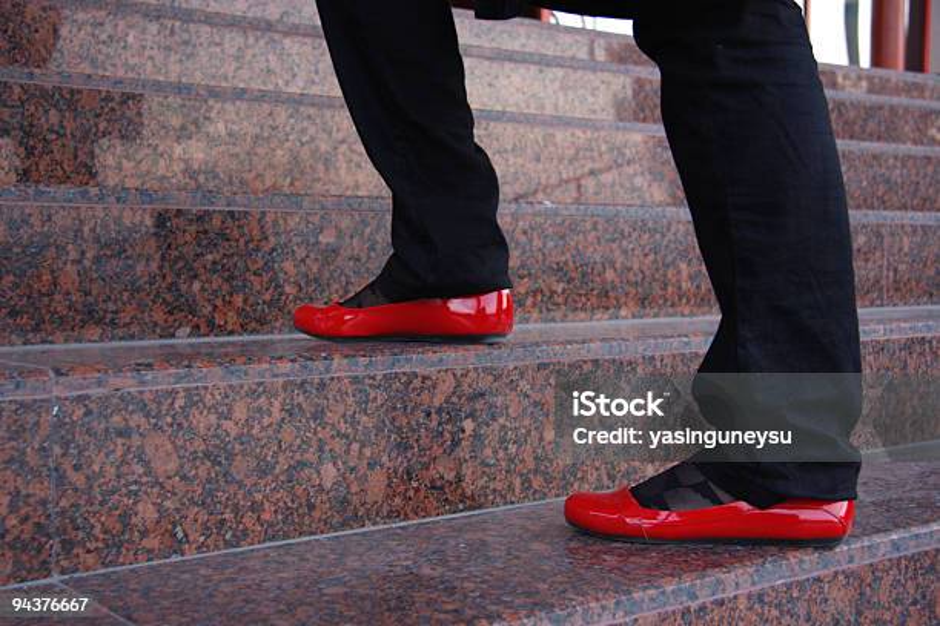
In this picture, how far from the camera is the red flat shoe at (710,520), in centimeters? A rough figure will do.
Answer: The depth is 143 centimeters.
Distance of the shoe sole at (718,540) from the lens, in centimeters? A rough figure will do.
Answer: It's roughly 144 centimeters from the lens.
